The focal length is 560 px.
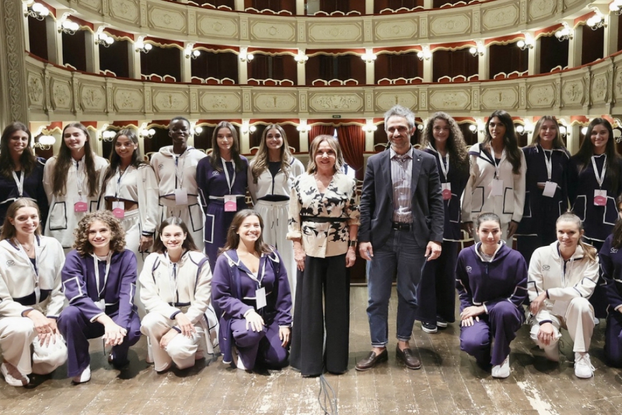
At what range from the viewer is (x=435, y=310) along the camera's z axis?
4406 mm

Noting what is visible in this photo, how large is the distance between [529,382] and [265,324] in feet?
5.75

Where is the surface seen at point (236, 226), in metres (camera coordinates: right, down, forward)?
(-0.52, 0.13, 3.89)

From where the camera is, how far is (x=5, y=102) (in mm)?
7543

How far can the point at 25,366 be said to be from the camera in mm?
3570

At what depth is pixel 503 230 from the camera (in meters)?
4.54

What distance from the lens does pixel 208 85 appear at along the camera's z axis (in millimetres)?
15812

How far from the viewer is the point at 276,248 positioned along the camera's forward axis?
472 cm

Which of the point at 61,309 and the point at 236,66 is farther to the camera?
the point at 236,66

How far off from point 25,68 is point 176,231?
5.64 m

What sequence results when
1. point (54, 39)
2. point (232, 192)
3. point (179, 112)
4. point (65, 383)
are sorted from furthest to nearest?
point (179, 112) > point (54, 39) > point (232, 192) > point (65, 383)

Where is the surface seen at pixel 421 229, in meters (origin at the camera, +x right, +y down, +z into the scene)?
(0.72, 0.14, 3.66)

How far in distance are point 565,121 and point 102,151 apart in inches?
436

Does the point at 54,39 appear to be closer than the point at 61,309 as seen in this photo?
No

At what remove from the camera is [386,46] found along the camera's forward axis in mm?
17016

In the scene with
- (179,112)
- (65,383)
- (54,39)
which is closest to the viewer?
(65,383)

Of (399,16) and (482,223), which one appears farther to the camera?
(399,16)

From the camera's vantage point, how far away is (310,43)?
17062 millimetres

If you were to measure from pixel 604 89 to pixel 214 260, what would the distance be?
8993mm

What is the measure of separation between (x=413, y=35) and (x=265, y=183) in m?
13.2

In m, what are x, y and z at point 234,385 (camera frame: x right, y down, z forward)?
(-0.49, 1.13, 3.55)

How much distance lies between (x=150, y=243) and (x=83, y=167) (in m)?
0.80

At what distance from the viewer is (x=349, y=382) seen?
3562 millimetres
